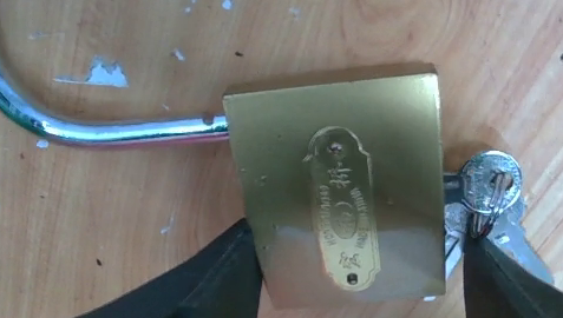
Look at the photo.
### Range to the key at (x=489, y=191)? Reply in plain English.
13.2 centimetres, roughly.

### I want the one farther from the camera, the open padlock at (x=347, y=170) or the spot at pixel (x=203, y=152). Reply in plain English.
The spot at pixel (x=203, y=152) lies farther out.

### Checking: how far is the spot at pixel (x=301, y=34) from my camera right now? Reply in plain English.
Around 12.6 centimetres.

